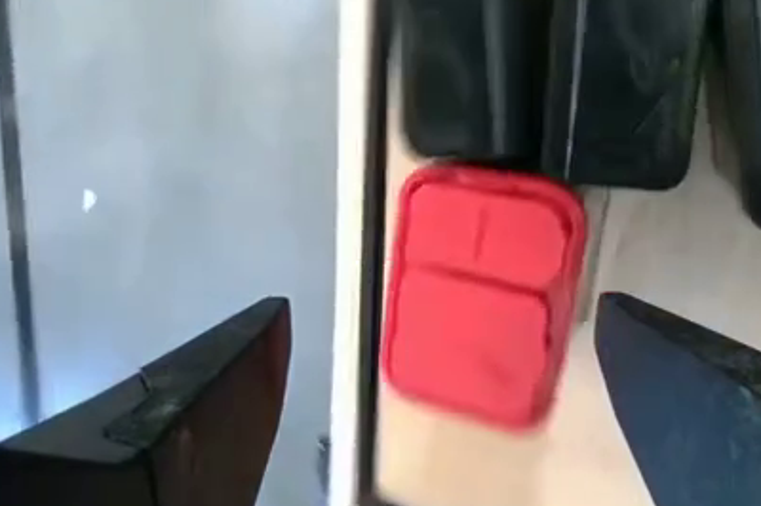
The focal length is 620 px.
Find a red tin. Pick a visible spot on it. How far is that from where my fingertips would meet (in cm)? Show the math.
Where the fingertips would meet: at (447, 320), depth ≈ 11.0 cm
Red tin: at (482, 293), depth ≈ 14.2 cm
Forward = object depth - fingertip depth = 14.2 - 11.0 = 3.2 cm
Right of the fingertips ≈ 1.1 cm
Down from the fingertips ≈ 0.0 cm
Total distance = √(forward² + right² + down²) = √(3.2² + 1.1² + 0.0²) = 3.4 cm
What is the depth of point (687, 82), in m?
0.119
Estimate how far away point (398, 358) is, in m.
0.154
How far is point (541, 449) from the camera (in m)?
0.234
